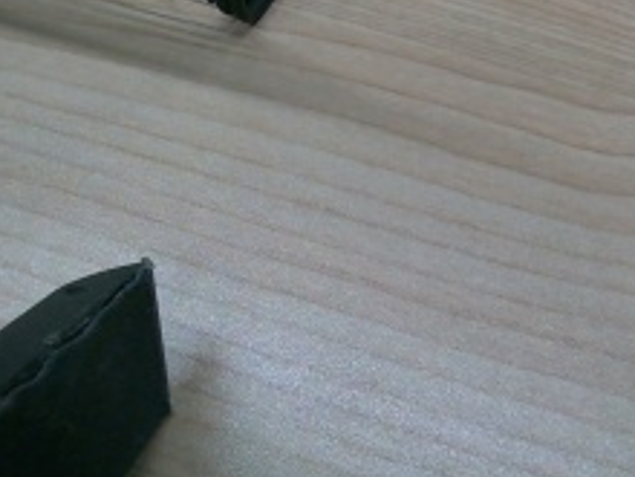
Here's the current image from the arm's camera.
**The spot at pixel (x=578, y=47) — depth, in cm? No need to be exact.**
About 12cm

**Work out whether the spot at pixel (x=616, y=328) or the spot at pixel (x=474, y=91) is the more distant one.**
The spot at pixel (x=474, y=91)

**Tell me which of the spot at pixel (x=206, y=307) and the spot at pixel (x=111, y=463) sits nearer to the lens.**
The spot at pixel (x=111, y=463)

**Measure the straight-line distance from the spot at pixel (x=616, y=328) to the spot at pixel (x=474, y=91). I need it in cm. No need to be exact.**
About 5cm

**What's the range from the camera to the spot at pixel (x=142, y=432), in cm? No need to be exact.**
About 9cm

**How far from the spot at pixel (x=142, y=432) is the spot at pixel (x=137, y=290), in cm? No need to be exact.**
About 2cm

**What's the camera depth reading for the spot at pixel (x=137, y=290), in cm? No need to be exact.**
About 8cm

